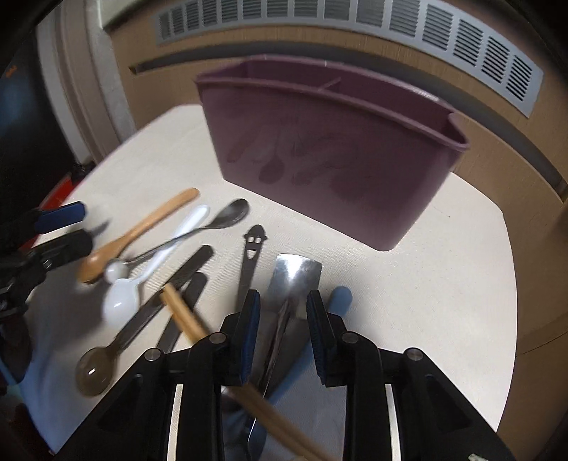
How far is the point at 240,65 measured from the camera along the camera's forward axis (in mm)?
145

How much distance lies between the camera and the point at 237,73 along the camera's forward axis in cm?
14.8

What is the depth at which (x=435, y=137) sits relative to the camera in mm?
74

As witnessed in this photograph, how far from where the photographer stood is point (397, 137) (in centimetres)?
8.6

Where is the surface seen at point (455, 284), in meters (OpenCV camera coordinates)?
(0.142, 0.036, 0.135)

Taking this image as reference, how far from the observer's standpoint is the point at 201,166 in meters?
0.214

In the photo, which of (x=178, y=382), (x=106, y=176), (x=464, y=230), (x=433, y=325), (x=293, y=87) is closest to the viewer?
(x=178, y=382)

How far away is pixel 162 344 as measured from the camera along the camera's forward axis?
0.373ft

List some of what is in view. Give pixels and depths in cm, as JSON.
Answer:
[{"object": "blue spoon", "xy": [341, 298], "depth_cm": 12.9}, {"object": "smiley-handled utensil", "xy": [253, 248], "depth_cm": 15.6}, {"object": "maroon utensil holder", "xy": [330, 149], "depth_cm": 11.5}, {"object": "flat steel handle", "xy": [295, 277], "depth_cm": 14.3}]

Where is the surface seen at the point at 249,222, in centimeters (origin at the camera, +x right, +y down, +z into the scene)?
(-2.6, -1.4, 17.0)

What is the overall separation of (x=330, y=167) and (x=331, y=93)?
47 millimetres

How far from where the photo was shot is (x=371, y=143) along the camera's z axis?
0.098m

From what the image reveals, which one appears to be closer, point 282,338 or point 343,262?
point 282,338

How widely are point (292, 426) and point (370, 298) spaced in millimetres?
95

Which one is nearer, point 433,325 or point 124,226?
point 433,325

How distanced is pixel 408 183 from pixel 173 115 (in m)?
0.388

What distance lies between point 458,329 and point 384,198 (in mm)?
117

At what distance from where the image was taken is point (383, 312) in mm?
128
